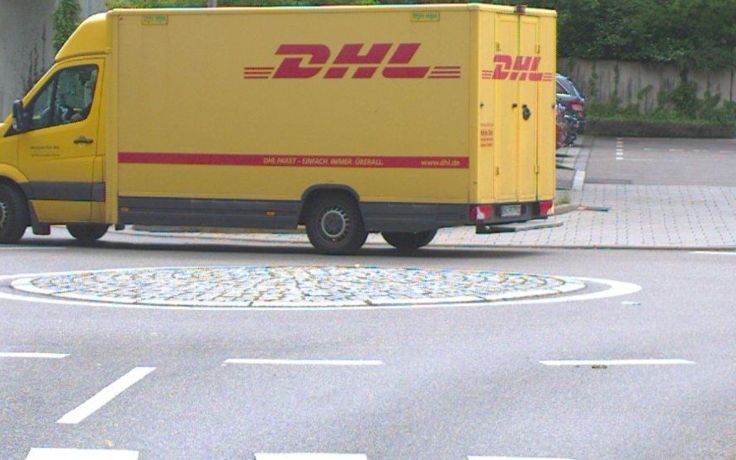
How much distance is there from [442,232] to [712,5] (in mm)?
33154

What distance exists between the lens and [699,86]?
62244 mm

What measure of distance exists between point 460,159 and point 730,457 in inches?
648

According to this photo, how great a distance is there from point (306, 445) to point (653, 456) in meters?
1.63

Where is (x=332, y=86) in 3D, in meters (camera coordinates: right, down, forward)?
(-0.37, -1.53, 30.35)

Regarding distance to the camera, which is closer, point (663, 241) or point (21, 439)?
point (21, 439)

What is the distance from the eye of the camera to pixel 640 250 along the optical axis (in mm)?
31329

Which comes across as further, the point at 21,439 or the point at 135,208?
the point at 135,208

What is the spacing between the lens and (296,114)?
30.6 meters

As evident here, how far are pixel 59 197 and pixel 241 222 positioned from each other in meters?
2.48

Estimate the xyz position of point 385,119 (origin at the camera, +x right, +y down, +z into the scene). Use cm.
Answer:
(19, -117, 3010)

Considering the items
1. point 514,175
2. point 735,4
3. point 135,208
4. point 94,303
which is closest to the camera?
point 94,303

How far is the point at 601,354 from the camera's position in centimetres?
1843

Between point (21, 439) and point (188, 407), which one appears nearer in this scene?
point (21, 439)

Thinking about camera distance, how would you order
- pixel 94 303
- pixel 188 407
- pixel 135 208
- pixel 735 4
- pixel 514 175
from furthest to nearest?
pixel 735 4 > pixel 135 208 > pixel 514 175 > pixel 94 303 > pixel 188 407

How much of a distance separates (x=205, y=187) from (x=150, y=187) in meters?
0.72

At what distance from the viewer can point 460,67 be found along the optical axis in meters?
29.7

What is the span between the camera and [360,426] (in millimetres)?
14246

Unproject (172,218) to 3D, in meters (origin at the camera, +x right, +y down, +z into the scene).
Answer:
(-2.16, -0.13, 31.25)

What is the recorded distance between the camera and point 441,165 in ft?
97.8

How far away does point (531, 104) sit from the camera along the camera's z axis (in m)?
29.7

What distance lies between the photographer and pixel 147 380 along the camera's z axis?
16162 mm

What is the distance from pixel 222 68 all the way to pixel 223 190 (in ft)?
4.38
